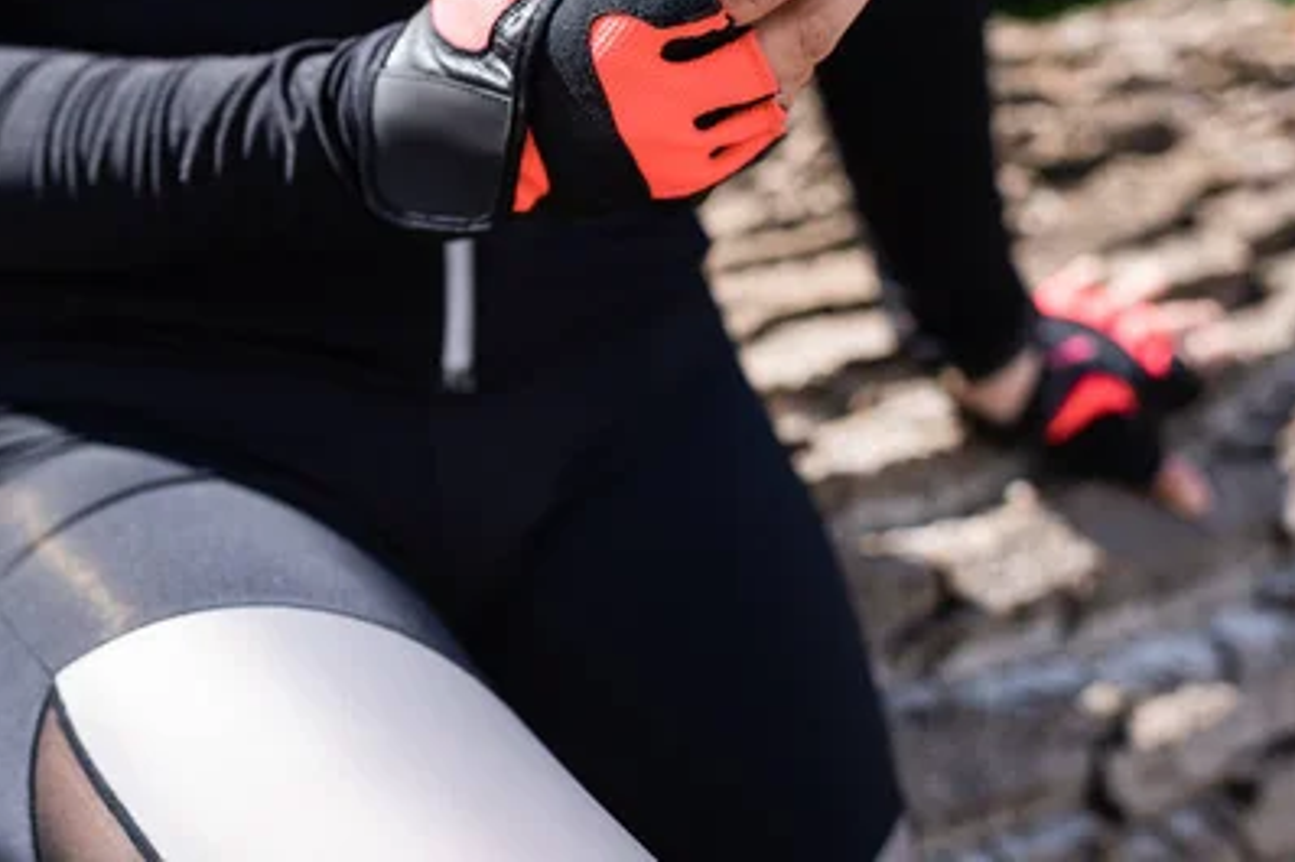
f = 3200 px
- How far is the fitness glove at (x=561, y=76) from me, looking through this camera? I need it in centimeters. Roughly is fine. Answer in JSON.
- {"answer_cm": 95}
